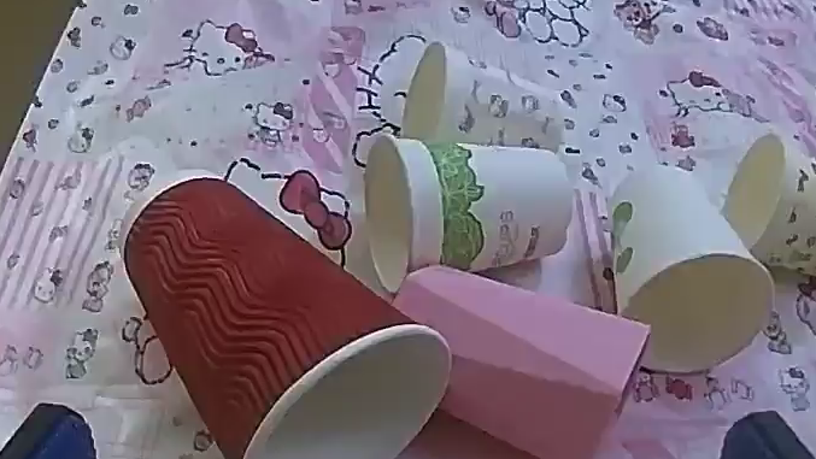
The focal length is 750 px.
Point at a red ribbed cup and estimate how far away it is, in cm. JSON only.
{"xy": [242, 301], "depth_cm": 24.0}
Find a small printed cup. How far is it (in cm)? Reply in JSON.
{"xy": [691, 280], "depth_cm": 29.1}
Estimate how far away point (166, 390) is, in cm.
28.5
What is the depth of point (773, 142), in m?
0.36
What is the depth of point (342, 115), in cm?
43.8
